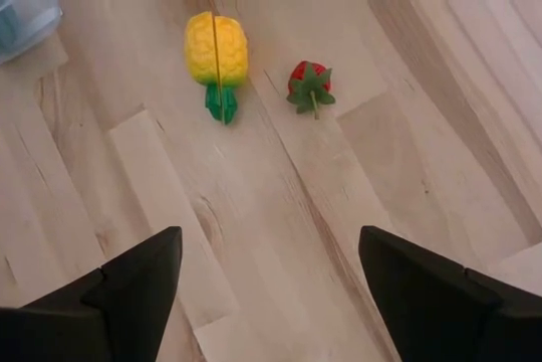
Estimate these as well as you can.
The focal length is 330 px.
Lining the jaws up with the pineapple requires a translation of 3.3 cm to the left and 5.9 cm up.
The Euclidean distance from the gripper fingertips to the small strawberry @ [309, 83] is 16.2 cm.
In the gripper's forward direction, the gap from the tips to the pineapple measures 15.7 cm.
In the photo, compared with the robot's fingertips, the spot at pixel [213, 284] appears lower.
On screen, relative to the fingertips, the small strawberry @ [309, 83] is higher.
